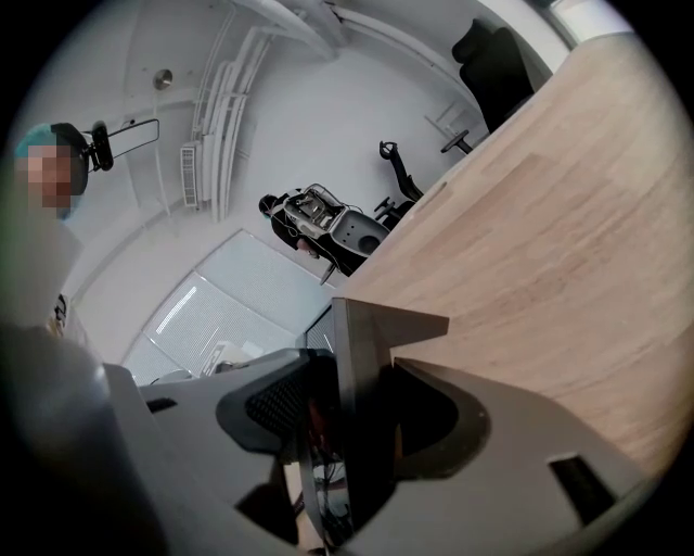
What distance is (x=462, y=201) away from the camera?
8.92 inches

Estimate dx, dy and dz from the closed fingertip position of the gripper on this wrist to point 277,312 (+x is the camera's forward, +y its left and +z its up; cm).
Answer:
(211.2, 102.7, -42.7)

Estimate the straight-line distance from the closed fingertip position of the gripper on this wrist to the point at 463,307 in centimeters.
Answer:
12.4

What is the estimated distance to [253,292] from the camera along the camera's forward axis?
2.170 m

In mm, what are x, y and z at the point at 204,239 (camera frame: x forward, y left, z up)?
(2071, 2297, 624)

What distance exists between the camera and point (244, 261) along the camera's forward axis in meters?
2.314

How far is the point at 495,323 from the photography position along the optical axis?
10.2 cm

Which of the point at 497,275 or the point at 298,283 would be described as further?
the point at 298,283

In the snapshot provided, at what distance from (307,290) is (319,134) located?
7.331ft

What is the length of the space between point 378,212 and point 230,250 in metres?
2.315

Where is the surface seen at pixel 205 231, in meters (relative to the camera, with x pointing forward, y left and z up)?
(2.121, 2.345, 0.766)

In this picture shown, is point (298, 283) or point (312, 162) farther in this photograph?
point (298, 283)

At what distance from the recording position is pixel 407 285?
25.8cm

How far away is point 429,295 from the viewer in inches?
7.62

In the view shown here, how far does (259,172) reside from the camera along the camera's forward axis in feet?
6.656

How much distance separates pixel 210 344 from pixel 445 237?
95.71 inches

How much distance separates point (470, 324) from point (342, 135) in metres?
2.193

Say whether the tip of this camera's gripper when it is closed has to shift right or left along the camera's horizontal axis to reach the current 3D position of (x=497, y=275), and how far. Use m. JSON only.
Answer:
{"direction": "right", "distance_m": 0.142}

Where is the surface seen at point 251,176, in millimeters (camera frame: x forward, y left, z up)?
(2097, 1533, 1599)

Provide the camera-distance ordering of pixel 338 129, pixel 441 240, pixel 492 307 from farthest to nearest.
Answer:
pixel 338 129
pixel 441 240
pixel 492 307

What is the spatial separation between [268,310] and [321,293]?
93.1 centimetres

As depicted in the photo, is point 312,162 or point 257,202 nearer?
point 312,162

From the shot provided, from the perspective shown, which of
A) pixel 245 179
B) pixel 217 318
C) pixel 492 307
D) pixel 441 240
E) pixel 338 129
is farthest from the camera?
pixel 245 179

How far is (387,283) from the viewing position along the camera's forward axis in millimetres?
324

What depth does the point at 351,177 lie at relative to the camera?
1.829 meters

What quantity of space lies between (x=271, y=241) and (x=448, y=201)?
9.746ft

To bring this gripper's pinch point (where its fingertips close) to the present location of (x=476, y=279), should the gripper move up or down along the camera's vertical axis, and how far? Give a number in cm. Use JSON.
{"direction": "up", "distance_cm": 5.2}
